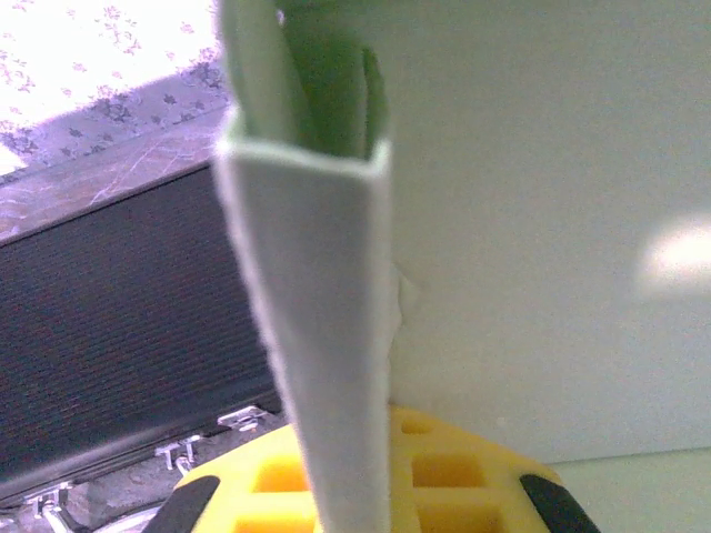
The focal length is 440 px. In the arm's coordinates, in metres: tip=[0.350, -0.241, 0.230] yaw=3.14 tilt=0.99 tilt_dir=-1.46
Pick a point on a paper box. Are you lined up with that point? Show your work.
Paper box: at (322, 334)
Going straight down, the gripper lands at: (367, 431)
Offset right in the picture ≈ 0.006 m, ignoring height (the point only appears left of the landing spot because of the viewpoint)
Offset up in the picture ≈ -0.002 m
Picture right, in the arm's axes = (cos(yaw), sin(yaw)) = (cos(3.14), sin(3.14)) = (-1.000, 0.002)
Picture up, in the arm's axes = (-sin(yaw), cos(yaw)) = (-0.002, -1.000)
Move = offset right × picture right + offset up × picture up = 0.006 × (-1.000, 0.002) + (-0.002) × (-0.002, -1.000) = (-0.006, 0.002) m
Goal = tip + move = (0.350, -0.241) + (-0.006, 0.002) = (0.344, -0.239) m
Distance to move = √((-0.006)² + 0.002²) = 0.006 m
Lined up (within 0.02 m)? 0.006 < 0.02, so yes
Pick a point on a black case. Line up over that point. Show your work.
Black case: at (122, 355)
Going straight down, the gripper lands at: (367, 431)
Offset right in the picture ≈ -0.187 m
Offset up in the picture ≈ 0.078 m
Picture right, in the arm's axes = (cos(yaw), sin(yaw)) = (cos(3.14), sin(3.14)) = (-1.000, 0.002)
Picture up, in the arm's axes = (-sin(yaw), cos(yaw)) = (-0.002, -1.000)
Move = offset right × picture right + offset up × picture up = -0.187 × (-1.000, 0.002) + 0.078 × (-0.002, -1.000) = (0.187, -0.078) m
Goal = tip + move = (0.350, -0.241) + (0.187, -0.078) = (0.537, -0.319) m
Distance to move = √(0.187² + (-0.078)²) = 0.203 m
Lined up already (within 0.02 m)? 0.203 ≥ 0.02, so no
